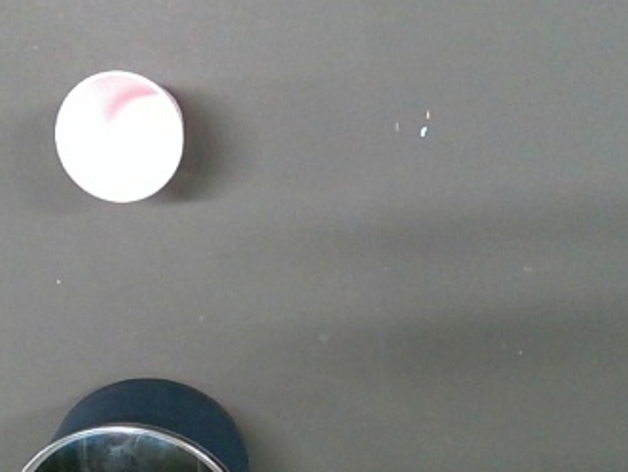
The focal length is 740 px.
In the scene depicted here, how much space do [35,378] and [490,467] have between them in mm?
367

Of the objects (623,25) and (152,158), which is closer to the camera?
(152,158)

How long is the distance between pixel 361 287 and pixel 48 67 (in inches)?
10.63

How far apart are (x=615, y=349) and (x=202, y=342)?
31.0cm

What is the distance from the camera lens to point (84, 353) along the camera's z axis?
55.0 centimetres

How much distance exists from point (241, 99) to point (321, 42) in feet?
0.213

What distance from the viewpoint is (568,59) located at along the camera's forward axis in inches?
20.10

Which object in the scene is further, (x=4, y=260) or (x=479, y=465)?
(x=479, y=465)

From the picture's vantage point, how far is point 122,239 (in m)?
0.529

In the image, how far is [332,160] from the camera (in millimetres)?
521

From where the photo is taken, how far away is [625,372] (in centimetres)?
57.1

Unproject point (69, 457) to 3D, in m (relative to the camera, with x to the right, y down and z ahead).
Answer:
(-0.171, 0.156, 0.493)

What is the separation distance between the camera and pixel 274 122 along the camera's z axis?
1.680ft

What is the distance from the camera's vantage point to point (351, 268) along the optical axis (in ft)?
1.777

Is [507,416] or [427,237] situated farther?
[507,416]

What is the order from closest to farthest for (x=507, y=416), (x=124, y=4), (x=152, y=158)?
(x=152, y=158)
(x=124, y=4)
(x=507, y=416)

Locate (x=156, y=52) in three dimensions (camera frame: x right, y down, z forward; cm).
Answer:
(-10.7, -12.4, 49.7)

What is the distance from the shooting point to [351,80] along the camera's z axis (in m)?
0.507

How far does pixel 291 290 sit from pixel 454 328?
0.410 ft

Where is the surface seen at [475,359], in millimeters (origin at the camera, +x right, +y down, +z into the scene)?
(120, 94, 564)

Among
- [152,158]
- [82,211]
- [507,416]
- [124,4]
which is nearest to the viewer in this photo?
[152,158]

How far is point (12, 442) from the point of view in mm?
567

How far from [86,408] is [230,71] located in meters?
0.269
